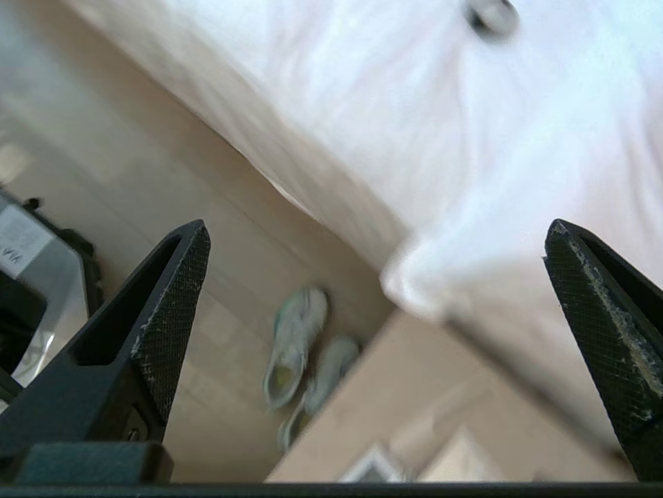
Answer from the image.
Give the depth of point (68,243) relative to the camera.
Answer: 876 mm
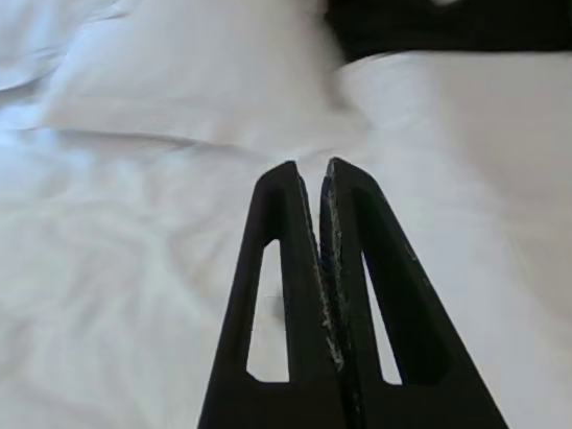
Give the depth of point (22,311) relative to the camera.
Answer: 751 mm
